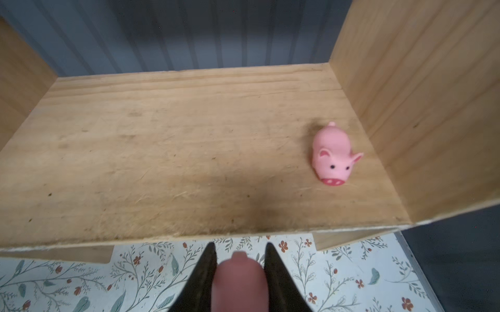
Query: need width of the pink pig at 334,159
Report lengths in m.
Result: I'd say 0.035 m.
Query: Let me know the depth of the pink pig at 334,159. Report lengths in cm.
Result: Close to 13.5 cm.
